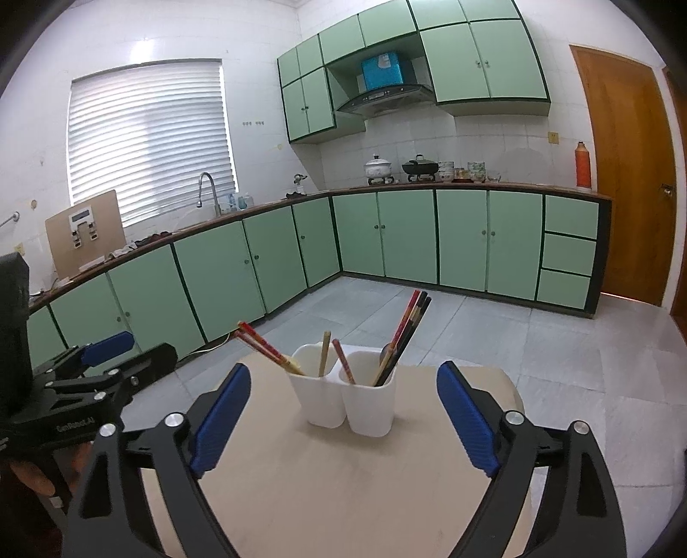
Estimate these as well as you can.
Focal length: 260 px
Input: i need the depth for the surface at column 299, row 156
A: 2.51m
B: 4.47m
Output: A: 2.51m
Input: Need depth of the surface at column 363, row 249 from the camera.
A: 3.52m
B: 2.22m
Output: B: 2.22m
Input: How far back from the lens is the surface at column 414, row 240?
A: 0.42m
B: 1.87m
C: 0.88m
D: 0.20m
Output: B: 1.87m
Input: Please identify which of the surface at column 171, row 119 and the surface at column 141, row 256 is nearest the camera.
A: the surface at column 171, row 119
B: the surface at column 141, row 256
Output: B: the surface at column 141, row 256
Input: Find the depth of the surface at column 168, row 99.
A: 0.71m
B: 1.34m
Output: B: 1.34m
